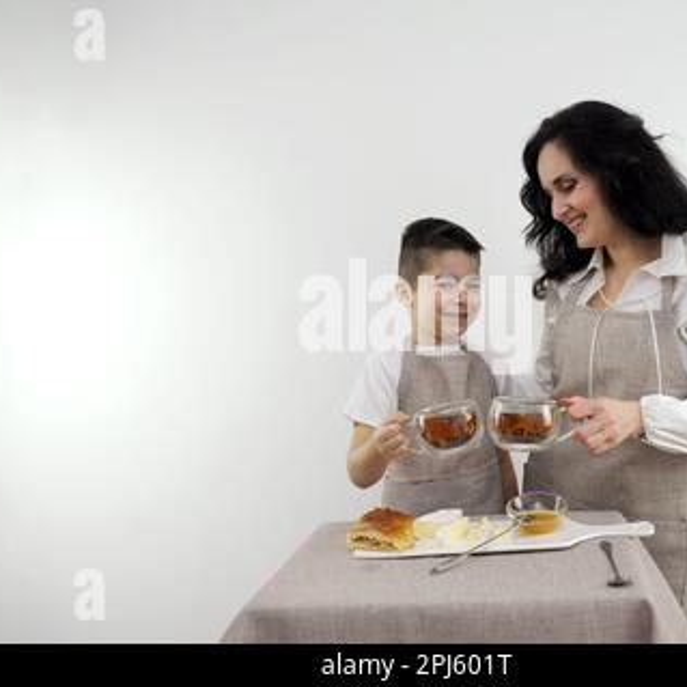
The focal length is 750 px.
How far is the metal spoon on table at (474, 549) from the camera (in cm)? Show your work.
Opposite edges: (433, 574), (524, 517)
Actual size ≈ 13.1 cm
Apparent size = √((524 − 433)² + (574 − 517)²) = 107 px
Depth = focal length × actual size / apparent size = 750 × 13.1 / 107 = 91.8 cm
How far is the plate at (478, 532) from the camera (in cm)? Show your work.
Opposite edges: (352, 551), (654, 532)
Actual size ≈ 38.0 cm
Apparent size = √((654 − 352)² + (551 − 532)²) = 303 px
Depth = focal length × actual size / apparent size = 750 × 38.0 / 303 = 94.1 cm
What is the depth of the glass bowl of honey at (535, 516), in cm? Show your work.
Opposite edges: (506, 511), (565, 511)
Actual size ≈ 7.9 cm
Apparent size = 565 − 506 = 59 px
Depth = focal length × actual size / apparent size = 750 × 7.9 / 59 = 100.4 cm
